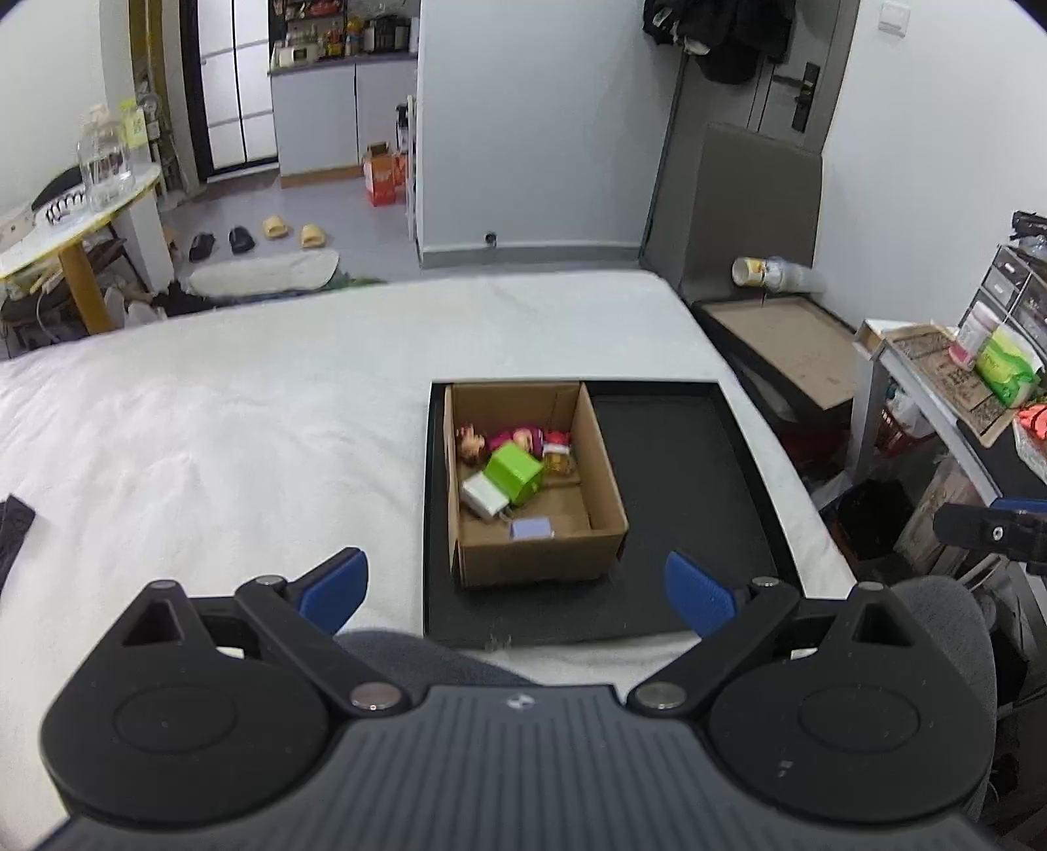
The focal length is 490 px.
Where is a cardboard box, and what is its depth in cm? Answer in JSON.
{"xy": [531, 485], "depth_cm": 49.3}
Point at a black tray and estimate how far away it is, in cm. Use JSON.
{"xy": [688, 498], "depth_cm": 54.8}
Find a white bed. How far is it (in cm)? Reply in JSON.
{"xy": [262, 419], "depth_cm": 58.3}
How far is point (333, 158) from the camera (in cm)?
222.6
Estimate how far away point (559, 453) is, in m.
0.53
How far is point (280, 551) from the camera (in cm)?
45.4
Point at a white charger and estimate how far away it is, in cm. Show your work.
Position in the image: (485, 496)
Edges: (465, 479), (499, 514)
Span in pixels = √((499 - 465)² + (514 - 479)²) = 49 px
Real span ≈ 5.0 cm
Depth = focal length × real span / span in pixels = 490 × 5.0 / 49 = 50.0 cm
